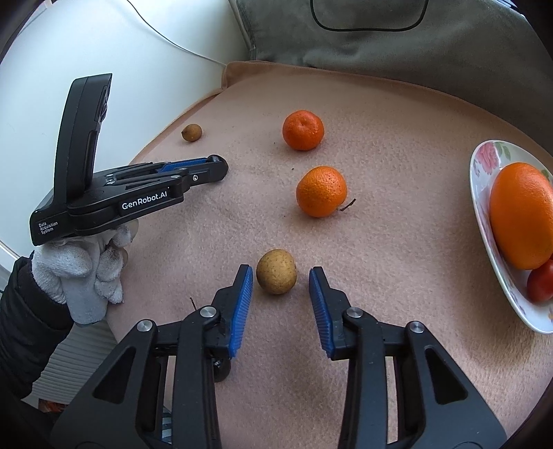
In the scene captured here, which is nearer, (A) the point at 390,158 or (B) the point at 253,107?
(A) the point at 390,158

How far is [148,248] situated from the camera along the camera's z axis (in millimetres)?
184

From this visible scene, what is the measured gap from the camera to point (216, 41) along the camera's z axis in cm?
29.7

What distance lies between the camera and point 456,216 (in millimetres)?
122

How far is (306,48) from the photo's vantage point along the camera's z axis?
0.282 m

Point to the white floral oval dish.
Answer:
[484, 193]

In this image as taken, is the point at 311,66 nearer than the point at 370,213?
No

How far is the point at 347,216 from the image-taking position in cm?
15.1

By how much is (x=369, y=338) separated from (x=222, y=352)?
53 mm

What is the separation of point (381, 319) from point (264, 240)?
98mm

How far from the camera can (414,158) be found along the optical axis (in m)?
0.163

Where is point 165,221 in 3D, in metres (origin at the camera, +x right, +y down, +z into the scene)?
(-0.116, 0.004, 0.198)

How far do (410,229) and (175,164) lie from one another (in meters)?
0.206

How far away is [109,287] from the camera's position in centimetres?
13.8

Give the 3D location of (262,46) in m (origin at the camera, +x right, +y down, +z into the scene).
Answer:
(-0.030, -0.339, 0.318)

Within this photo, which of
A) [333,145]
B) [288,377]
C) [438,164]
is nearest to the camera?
[288,377]

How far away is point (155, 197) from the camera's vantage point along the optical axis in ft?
0.394

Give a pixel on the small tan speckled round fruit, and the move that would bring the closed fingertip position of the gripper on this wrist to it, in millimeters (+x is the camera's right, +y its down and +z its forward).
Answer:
(277, 271), offset (-2, -6, -11)

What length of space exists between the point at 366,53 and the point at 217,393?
1.302 ft
